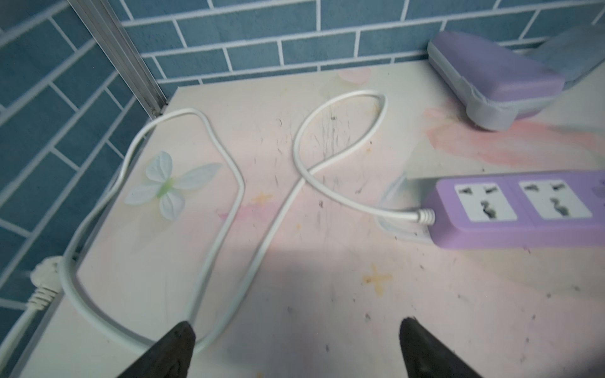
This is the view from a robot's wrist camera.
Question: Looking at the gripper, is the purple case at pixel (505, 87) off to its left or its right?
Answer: Right, as far as I can tell.

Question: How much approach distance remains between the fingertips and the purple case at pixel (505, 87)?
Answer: Estimated 18.2 centimeters.

